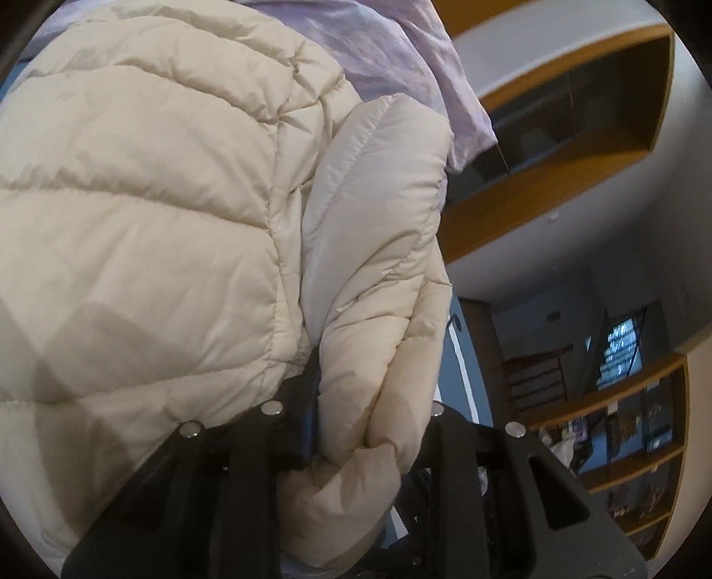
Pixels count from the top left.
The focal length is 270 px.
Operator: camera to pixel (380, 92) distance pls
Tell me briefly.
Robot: 30.3 centimeters from the camera.
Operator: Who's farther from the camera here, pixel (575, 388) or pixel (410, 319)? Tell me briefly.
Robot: Pixel (575, 388) sits farther back.
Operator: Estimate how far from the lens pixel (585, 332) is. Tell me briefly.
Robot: Pixel (585, 332) sits about 273.8 centimeters away.
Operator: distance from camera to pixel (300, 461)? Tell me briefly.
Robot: 6.7 centimeters from the camera.
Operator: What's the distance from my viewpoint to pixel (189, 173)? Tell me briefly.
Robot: The camera is 8.0 centimeters from pixel (189, 173).
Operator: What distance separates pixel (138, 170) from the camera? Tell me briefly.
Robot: Maybe 6.3 centimeters.
